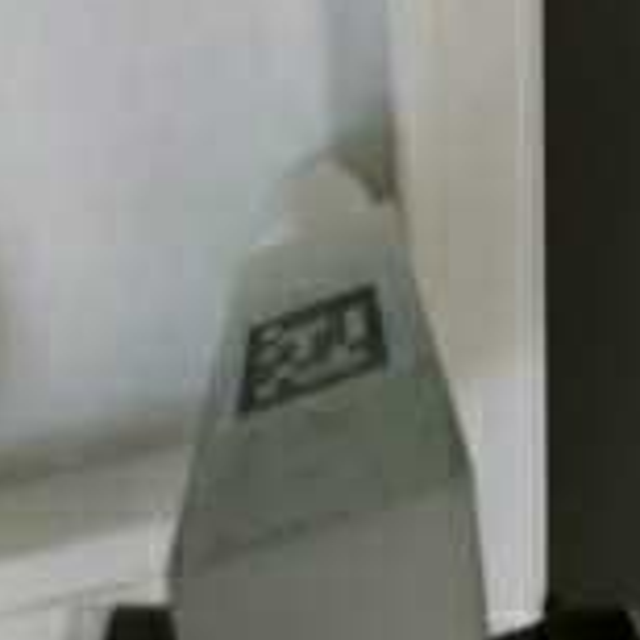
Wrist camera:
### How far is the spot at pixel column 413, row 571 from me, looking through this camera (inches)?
2.5

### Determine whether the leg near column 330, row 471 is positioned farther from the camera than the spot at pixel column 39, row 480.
No.

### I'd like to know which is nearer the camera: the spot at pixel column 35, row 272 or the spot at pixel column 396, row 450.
spot at pixel column 396, row 450

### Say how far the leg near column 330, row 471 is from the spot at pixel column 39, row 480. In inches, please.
4.7

